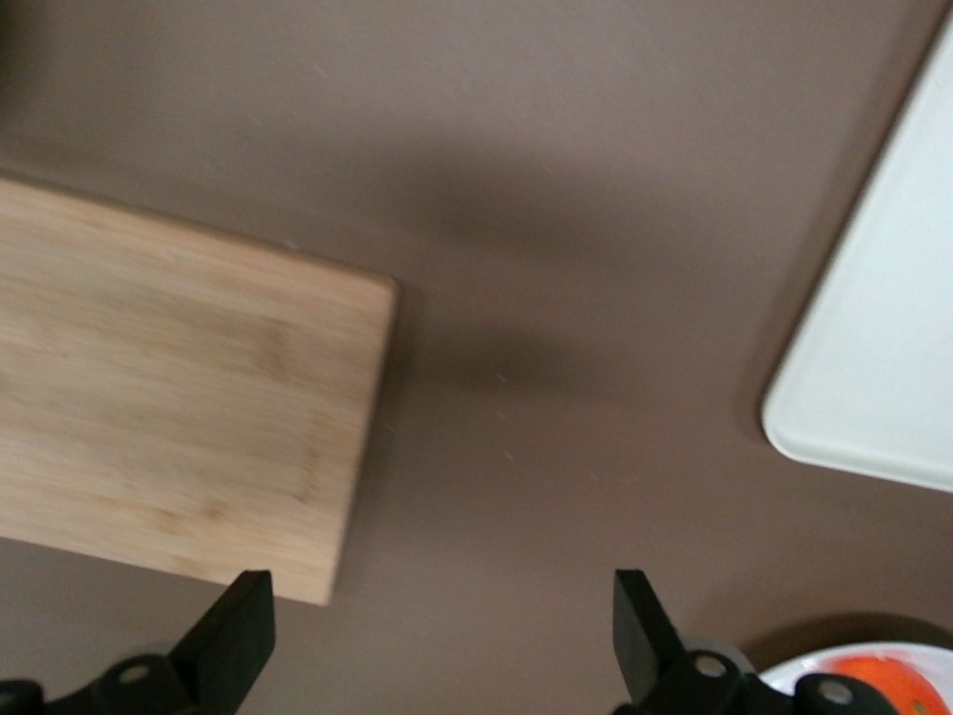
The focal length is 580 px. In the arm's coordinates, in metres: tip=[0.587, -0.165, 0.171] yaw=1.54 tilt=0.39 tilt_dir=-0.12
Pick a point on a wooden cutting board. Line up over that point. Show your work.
Wooden cutting board: pixel (189, 371)
Where the gripper would land: (472, 329)
Gap right in the image ≈ -0.158 m
Gap up in the image ≈ -0.017 m
Image right, in the arm's axes = (cos(yaw), sin(yaw)) = (cos(1.54), sin(1.54)) = (0.031, 1.000)
Image up, in the arm's axes = (-sin(yaw), cos(yaw)) = (-1.000, 0.031)
Move = gap right * image right + gap up * image up = -0.158 * (0.031, 1.000) + (-0.017) * (-1.000, 0.031) = (0.012, -0.159) m
Goal = tip + move = (0.587, -0.165) + (0.012, -0.159) = (0.599, -0.324) m
Length of the move = sqrt(0.012^2 + (-0.159)^2) = 0.159 m
Lined up before moving (within 0.02 m)? 0.159 >= 0.02, so no
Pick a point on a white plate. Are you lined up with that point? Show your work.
White plate: pixel (920, 659)
Where the gripper would land: (472, 329)
Gap right in the image ≈ 0.298 m
Gap up in the image ≈ -0.232 m
Image right, in the arm's axes = (cos(yaw), sin(yaw)) = (cos(1.54), sin(1.54)) = (0.031, 1.000)
Image up, in the arm's axes = (-sin(yaw), cos(yaw)) = (-1.000, 0.031)
Move = gap right * image right + gap up * image up = 0.298 * (0.031, 1.000) + (-0.232) * (-1.000, 0.031) = (0.241, 0.291) m
Goal = tip + move = (0.587, -0.165) + (0.241, 0.291) = (0.828, 0.126) m
Length of the move = sqrt(0.241^2 + 0.291^2) = 0.378 m
Lined up (within 0.02 m)? 0.378 >= 0.02, so no
